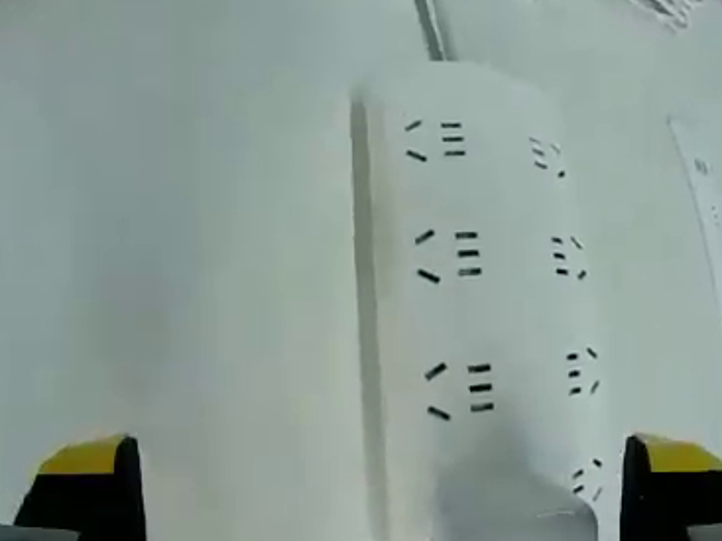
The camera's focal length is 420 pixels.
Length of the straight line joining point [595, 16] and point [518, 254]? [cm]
About 26.9 centimeters.
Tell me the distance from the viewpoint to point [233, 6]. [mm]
It's about 184 millimeters away.
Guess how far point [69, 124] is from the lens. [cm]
Approximately 15.1 centimeters.
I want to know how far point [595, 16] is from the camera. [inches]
Depth: 10.1 inches.
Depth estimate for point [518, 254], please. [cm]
Around 14.2 centimeters.
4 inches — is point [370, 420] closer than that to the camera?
nope
